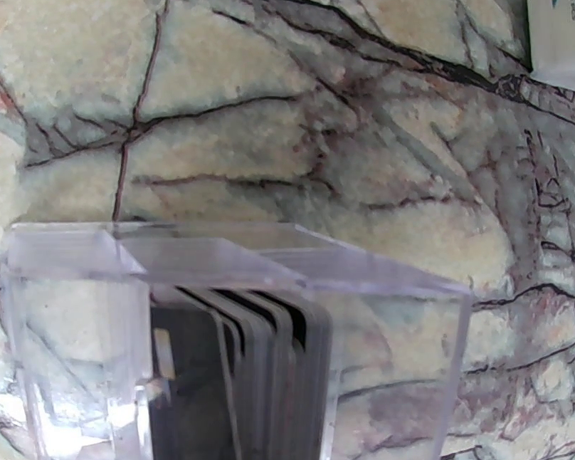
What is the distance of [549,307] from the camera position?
176 mm

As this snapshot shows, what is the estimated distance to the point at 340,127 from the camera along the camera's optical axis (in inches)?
5.78

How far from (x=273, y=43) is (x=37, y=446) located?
6.40 inches

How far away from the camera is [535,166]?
0.164 metres

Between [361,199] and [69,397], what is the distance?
0.391ft

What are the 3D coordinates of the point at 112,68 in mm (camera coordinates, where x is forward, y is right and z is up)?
(131, -52, 49)

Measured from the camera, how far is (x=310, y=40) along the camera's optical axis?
14.1 centimetres

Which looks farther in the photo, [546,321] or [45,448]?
[546,321]

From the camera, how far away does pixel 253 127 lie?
0.142 m

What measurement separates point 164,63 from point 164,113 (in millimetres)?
16

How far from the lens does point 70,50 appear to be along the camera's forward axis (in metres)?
0.127

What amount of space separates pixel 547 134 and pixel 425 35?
6.3 centimetres

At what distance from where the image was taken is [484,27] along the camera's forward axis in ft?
0.495

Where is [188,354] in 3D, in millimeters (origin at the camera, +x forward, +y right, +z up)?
(81, -17, -22)

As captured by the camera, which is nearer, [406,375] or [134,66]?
[134,66]

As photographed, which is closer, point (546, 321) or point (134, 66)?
point (134, 66)

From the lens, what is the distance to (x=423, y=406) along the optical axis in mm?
171
